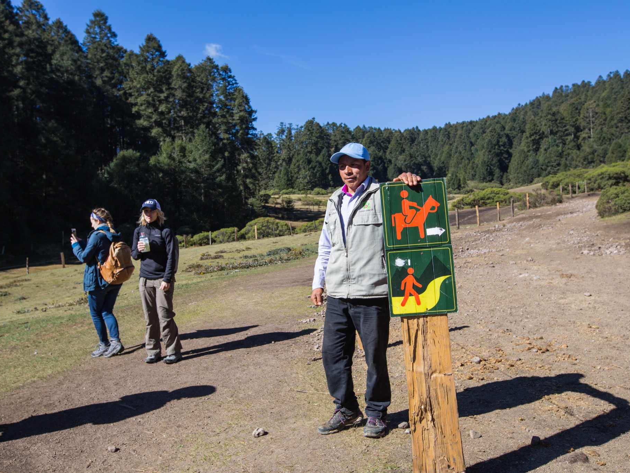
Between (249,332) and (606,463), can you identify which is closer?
(606,463)

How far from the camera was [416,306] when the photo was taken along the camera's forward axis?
2802 mm

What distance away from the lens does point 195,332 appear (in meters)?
7.94

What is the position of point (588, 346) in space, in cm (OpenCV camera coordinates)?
(312, 126, 539)

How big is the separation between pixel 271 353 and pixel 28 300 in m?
14.5

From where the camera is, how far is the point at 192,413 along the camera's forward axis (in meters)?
4.47

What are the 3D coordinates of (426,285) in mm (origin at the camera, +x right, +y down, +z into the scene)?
(664, 289, 2816)

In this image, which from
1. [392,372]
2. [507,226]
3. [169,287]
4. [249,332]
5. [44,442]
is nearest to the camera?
[44,442]

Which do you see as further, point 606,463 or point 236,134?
point 236,134

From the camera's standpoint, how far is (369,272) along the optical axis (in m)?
3.41

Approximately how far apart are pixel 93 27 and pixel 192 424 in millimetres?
73628

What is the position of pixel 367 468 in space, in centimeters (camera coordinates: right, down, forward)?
(34, 153, 311)

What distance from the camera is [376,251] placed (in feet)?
11.3

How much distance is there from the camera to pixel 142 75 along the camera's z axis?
57.4m

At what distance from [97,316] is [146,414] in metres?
2.58

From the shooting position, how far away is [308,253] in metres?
23.2

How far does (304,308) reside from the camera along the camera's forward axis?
30.1 feet

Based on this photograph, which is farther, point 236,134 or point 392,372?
point 236,134

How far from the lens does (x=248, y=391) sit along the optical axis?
4915 millimetres

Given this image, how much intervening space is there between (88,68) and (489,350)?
66.9m

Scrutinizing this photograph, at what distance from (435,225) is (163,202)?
5119 centimetres

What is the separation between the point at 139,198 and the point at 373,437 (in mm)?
47827

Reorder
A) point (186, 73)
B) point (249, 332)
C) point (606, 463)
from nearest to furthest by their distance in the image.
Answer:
1. point (606, 463)
2. point (249, 332)
3. point (186, 73)
